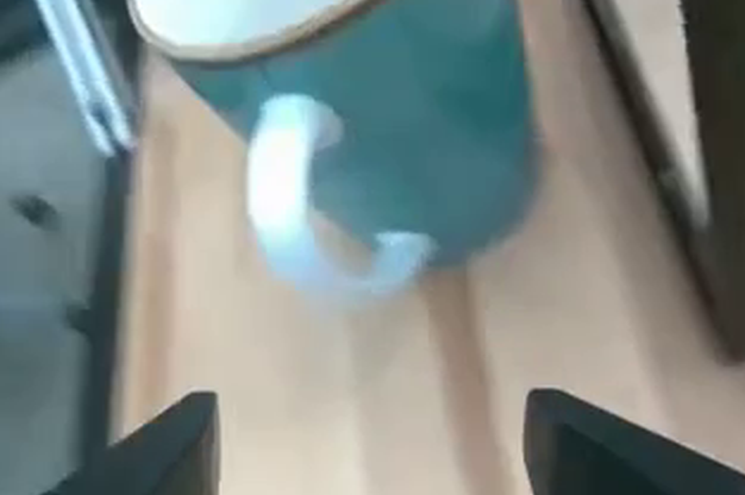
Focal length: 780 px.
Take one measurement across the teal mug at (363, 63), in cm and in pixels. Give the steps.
Physical size ≈ 8.7 cm
Edge pixels: (198, 92), (519, 36)
Size in pixels = √((519 - 198)² + (92 - 36)²) = 326 px
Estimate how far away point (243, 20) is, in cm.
17.5
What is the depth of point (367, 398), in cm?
25.1
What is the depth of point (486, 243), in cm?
25.4
